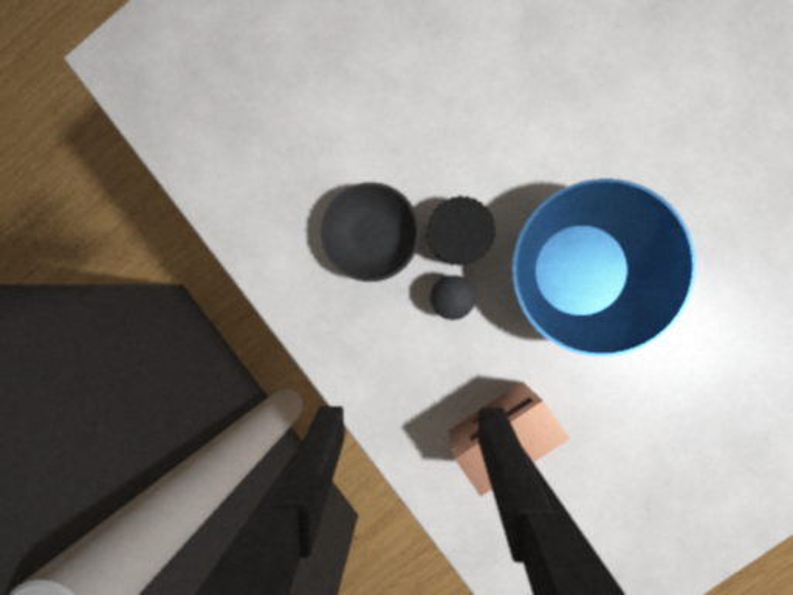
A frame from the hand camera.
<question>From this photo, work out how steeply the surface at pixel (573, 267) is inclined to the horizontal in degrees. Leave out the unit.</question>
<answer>0</answer>
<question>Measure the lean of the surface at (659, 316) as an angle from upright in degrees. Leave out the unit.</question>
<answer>26</answer>
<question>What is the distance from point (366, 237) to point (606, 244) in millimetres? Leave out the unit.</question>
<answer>208</answer>
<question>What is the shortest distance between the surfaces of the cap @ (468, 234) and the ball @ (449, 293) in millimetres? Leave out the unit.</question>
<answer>9</answer>
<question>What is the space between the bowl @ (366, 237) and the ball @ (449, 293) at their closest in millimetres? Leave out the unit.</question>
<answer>28</answer>
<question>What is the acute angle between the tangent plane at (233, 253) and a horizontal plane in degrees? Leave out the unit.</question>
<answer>0</answer>
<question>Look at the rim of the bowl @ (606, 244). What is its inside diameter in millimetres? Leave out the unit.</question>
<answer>131</answer>
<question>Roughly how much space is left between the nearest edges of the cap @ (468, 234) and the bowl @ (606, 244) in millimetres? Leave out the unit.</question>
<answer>21</answer>
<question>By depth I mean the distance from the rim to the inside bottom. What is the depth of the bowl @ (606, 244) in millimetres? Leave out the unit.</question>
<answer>43</answer>
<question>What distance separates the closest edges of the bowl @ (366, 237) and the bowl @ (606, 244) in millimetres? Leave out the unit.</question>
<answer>78</answer>
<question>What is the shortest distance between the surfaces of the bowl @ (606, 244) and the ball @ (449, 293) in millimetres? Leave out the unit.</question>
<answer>34</answer>
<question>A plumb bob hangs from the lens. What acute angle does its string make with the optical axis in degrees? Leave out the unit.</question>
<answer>4</answer>
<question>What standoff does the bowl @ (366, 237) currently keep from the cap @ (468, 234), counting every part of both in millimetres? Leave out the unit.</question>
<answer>5</answer>
